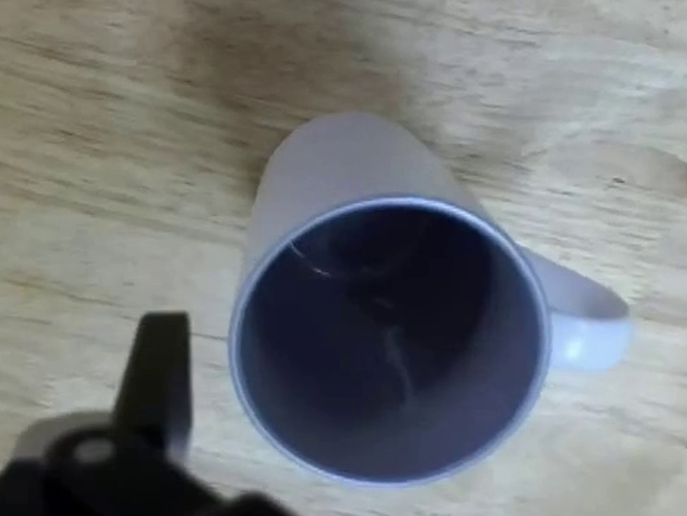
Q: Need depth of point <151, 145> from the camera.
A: 14.7 in.
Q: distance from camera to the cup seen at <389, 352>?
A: 13.5 in.
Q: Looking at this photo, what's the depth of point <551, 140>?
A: 15.1 in.
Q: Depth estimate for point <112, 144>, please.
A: 14.6 in.
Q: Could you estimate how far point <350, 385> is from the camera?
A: 12.7 in.
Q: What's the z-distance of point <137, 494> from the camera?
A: 4.2 in.
